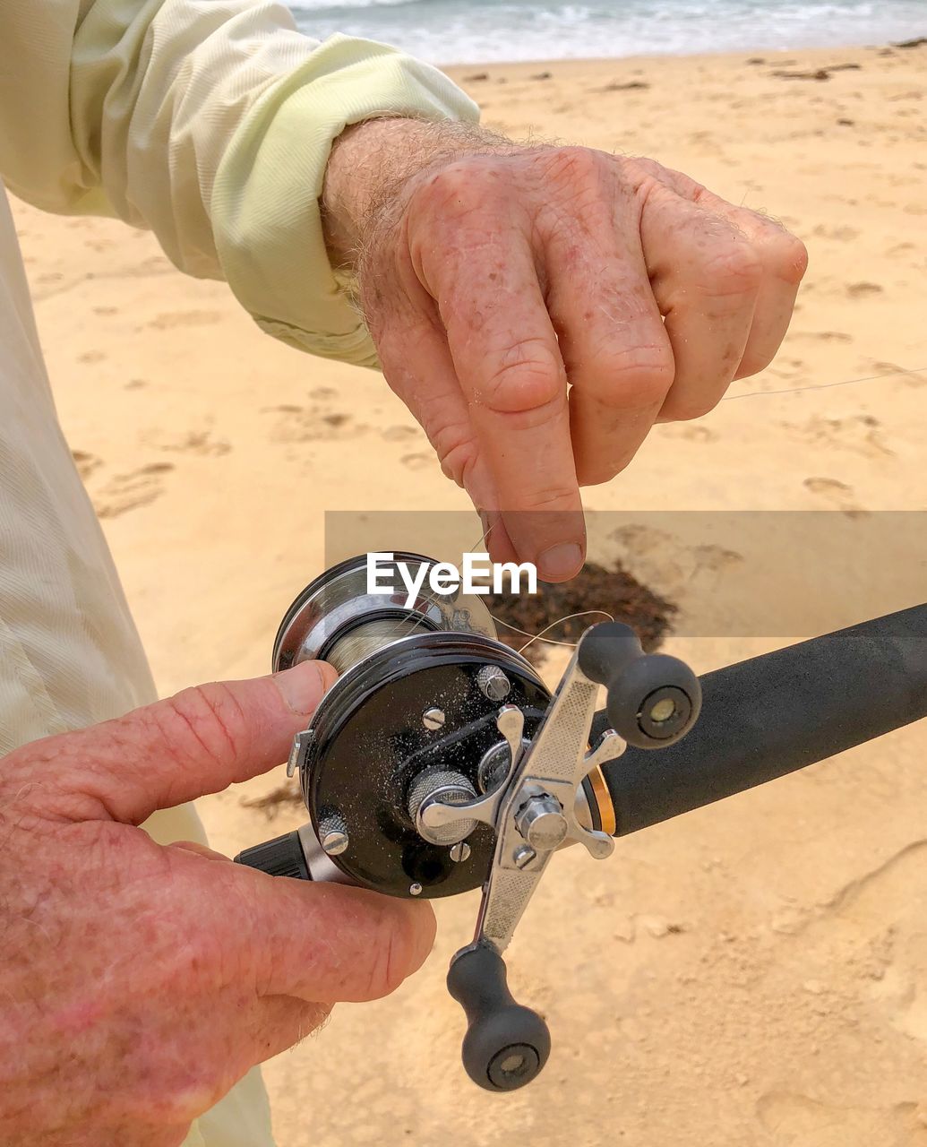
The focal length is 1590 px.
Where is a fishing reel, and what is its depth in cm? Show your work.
Pixel: (460, 769)
Opposite edges: (406, 557), (538, 1072)
Span in pixels = sqrt((538 - 406)**2 + (1072 - 557)**2) = 532 px
True span ~ 11.8 cm
Depth = focal length * true span / span in pixels = 1590 * 11.8 / 532 = 35.3 cm
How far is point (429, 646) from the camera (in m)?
0.355
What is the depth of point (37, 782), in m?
0.337
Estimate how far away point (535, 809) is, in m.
0.342
